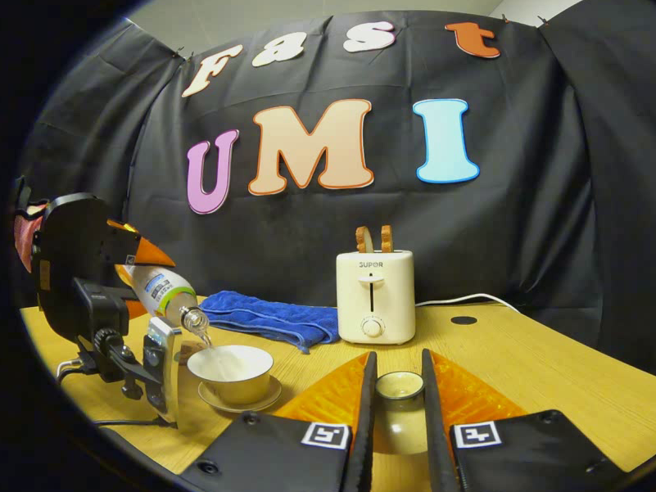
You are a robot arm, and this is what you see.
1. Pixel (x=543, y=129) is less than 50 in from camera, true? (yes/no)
yes
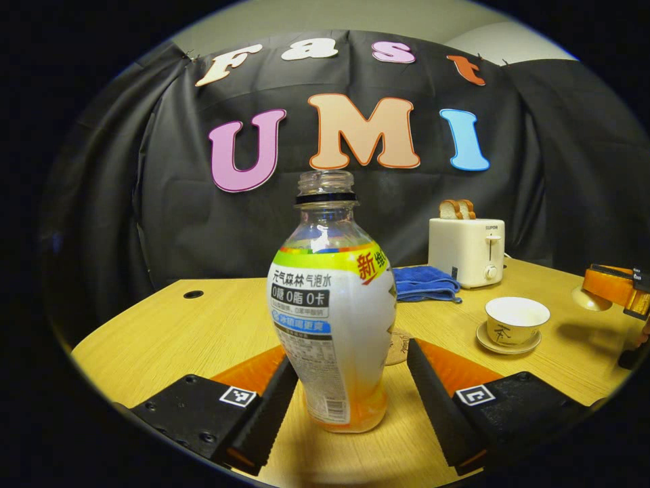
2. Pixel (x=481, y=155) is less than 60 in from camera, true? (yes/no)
yes
